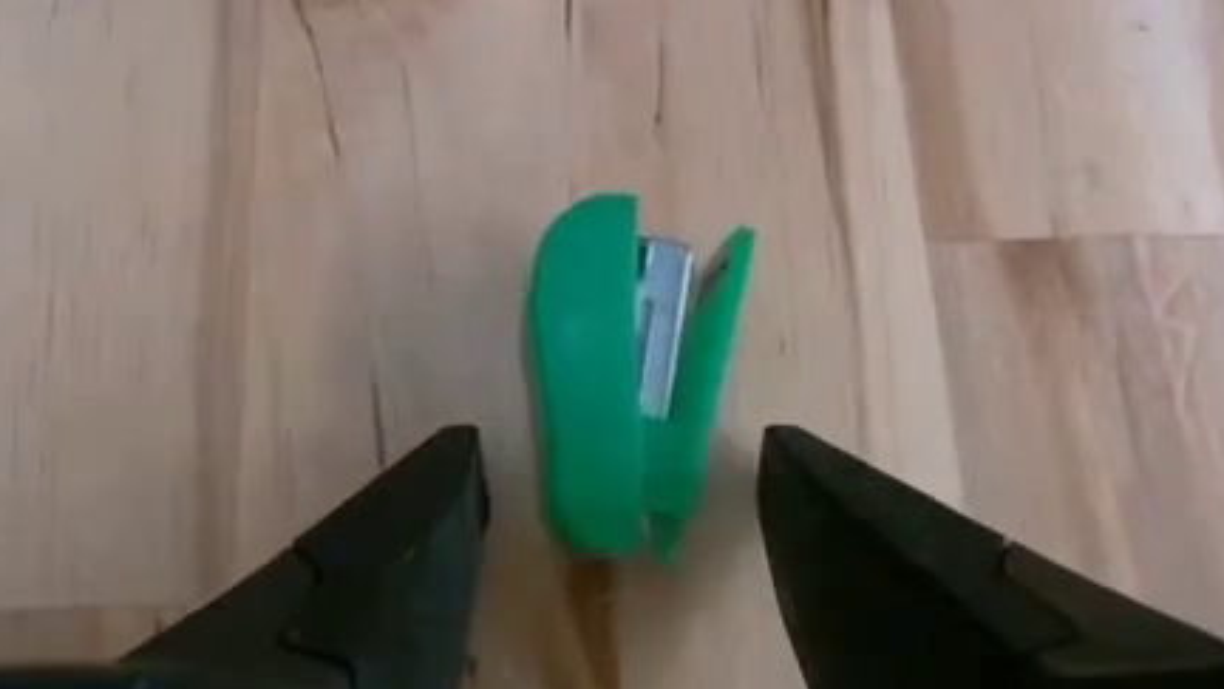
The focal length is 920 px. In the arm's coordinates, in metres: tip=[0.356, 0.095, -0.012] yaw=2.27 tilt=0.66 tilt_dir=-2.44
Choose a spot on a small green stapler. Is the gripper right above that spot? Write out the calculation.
Small green stapler: at (638, 372)
Going straight down, the gripper lands at: (632, 460)
Offset right in the image ~ 0.001 m
Offset up in the image ~ 0.009 m
Image right, in the arm's axes = (cos(yaw), sin(yaw)) = (cos(2.27), sin(2.27)) = (-0.644, 0.765)
Image up, in the arm's axes = (-sin(yaw), cos(yaw)) = (-0.765, -0.644)
Move = offset right * image right + offset up * image up = 0.001 * (-0.644, 0.765) + 0.009 * (-0.765, -0.644) = (-0.008, -0.005) m
New position = tip + move = (0.356, 0.095) + (-0.008, -0.005) = (0.348, 0.090) m
Distance to move = sqrt((-0.008)**2 + (-0.005)**2) = 0.009 m
Lined up (within 0.02 m)? 0.009 < 0.02, so yes
